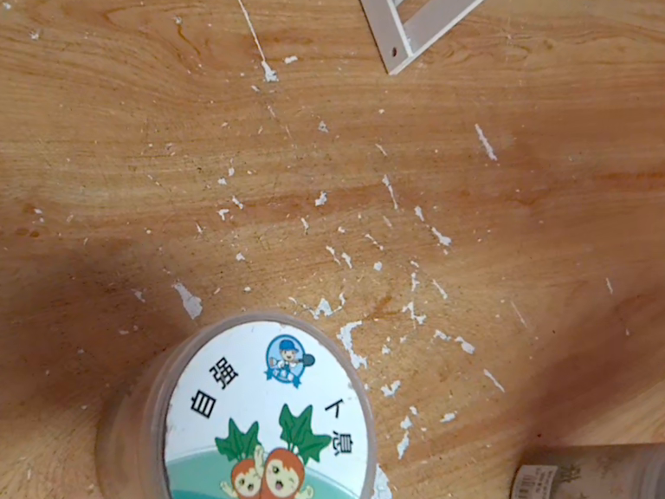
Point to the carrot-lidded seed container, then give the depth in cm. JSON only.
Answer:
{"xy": [269, 455], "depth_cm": 18.6}

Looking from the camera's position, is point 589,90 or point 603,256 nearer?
point 603,256

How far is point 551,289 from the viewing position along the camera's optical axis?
43.0cm

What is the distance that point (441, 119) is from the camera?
0.417m

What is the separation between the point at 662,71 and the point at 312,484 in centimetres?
57.6

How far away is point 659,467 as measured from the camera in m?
0.303

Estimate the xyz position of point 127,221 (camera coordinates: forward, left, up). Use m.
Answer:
(0.269, 0.099, 0.013)

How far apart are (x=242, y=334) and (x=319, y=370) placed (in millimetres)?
32

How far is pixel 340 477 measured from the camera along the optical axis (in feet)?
0.649

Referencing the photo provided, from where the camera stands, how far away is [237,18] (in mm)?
342

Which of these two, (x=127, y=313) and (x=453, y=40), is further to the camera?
(x=453, y=40)

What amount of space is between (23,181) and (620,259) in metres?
0.431

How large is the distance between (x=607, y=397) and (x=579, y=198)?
14.0cm

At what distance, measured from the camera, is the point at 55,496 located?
21.8cm

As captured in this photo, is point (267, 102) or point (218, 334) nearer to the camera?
point (218, 334)

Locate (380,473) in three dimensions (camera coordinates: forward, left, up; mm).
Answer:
(310, -23, -111)

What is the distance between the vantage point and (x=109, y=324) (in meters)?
0.250

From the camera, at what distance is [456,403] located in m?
0.353
